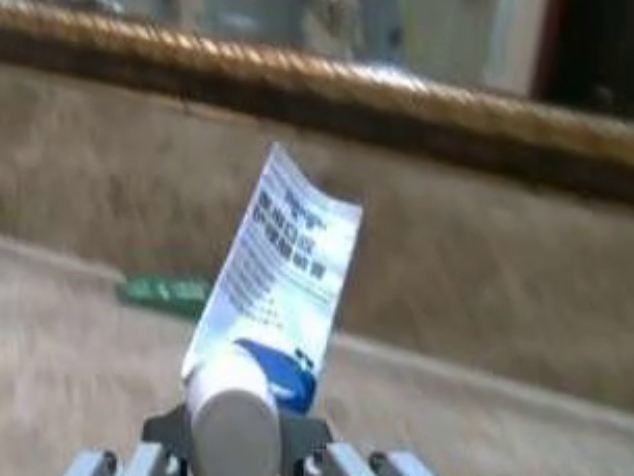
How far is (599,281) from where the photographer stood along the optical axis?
0.584 meters

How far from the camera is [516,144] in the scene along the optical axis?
0.565 m

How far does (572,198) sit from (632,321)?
0.088 metres

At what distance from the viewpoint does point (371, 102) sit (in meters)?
0.566

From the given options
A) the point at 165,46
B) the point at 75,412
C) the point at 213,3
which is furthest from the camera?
the point at 213,3

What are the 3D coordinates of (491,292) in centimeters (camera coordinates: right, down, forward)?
(13.9, 3.3, 58.9)

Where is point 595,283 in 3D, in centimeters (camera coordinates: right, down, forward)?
(21.7, 2.7, 58.4)

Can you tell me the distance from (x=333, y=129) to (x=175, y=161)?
0.142 metres

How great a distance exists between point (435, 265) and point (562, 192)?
106mm

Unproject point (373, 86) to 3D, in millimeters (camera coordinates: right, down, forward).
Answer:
(42, -92, 562)

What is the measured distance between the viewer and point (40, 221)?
618mm

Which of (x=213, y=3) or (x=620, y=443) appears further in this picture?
(x=213, y=3)

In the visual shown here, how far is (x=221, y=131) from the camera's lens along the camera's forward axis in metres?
0.588

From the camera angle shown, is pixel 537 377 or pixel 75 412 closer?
pixel 75 412

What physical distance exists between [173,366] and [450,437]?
7.87 inches

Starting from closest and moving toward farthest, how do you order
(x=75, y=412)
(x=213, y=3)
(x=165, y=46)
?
1. (x=75, y=412)
2. (x=165, y=46)
3. (x=213, y=3)

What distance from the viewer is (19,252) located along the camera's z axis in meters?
0.609

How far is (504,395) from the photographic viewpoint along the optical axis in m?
0.587

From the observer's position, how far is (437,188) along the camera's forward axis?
1.902 ft

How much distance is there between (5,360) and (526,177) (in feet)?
1.368

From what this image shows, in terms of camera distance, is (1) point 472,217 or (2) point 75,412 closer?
(2) point 75,412

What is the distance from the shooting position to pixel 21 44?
0.588m
